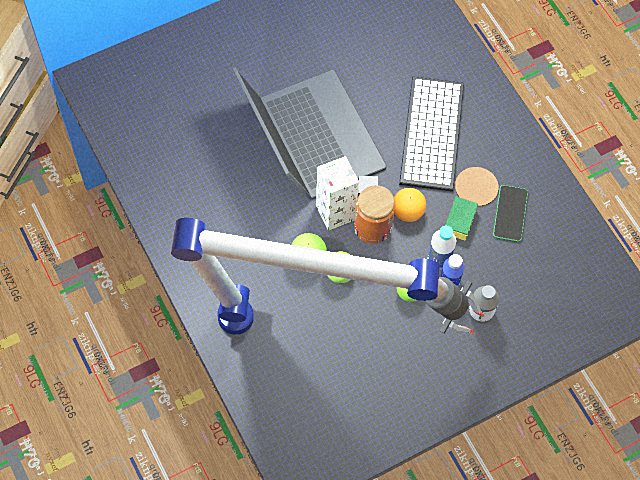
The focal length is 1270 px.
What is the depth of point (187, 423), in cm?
347.4
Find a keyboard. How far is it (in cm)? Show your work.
Pixel: (432, 134)
Endpoints: (406, 130), (458, 137)
Apparent size = √((458 - 406)² + (137 - 130)²) = 52 px
Physical size ≈ 12.6 cm
Distance from the camera = focal length · physical size / apparent size = 1270 · 12.6 / 52 = 307.7 cm
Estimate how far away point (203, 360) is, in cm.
286.2
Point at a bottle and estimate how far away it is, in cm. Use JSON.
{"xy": [442, 245], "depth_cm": 285.8}
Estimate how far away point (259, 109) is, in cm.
296.4
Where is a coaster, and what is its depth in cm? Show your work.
Pixel: (477, 185)
Endpoints: (458, 177), (496, 193)
Apparent size = √((496 - 458)² + (193 - 177)²) = 41 px
Physical size ≈ 9.8 cm
Distance from the camera = focal length · physical size / apparent size = 1270 · 9.8 / 41 = 303.6 cm
